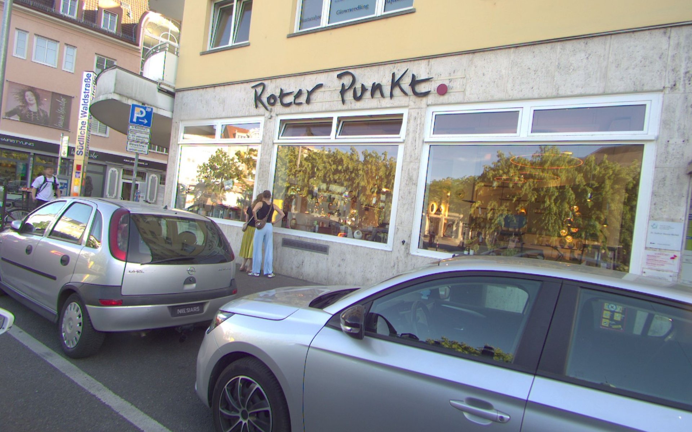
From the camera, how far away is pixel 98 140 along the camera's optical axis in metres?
23.4

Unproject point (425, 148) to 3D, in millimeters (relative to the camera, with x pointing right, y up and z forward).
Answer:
(1403, 1346, 6409)

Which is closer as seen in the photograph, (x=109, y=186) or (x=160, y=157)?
(x=109, y=186)

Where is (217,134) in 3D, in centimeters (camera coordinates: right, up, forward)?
(-336, 229, 924)

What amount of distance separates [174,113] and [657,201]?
1093 centimetres

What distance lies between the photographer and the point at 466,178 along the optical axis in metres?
11.3

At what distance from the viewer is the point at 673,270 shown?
462cm

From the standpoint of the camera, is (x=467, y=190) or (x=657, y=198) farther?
(x=467, y=190)

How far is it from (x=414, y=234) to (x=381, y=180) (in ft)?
22.7

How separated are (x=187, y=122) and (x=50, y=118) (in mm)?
18595

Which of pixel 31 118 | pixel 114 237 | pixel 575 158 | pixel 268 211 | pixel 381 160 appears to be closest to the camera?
pixel 114 237

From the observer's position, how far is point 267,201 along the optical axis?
24.5 ft

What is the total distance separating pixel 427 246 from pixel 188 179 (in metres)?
7.24

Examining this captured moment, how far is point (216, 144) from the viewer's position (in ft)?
30.4

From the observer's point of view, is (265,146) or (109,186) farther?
(109,186)

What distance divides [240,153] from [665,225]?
46.1ft

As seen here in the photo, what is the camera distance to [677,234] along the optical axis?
4.62 metres

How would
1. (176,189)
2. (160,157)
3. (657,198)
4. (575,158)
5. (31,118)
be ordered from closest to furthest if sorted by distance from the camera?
(657,198) → (575,158) → (176,189) → (31,118) → (160,157)

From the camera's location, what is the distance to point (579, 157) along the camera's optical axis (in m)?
6.20

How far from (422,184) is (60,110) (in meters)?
25.6

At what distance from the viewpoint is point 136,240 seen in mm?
3262

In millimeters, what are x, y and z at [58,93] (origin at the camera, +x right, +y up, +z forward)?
(-17903, 7875, 22003)

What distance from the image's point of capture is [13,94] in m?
20.7
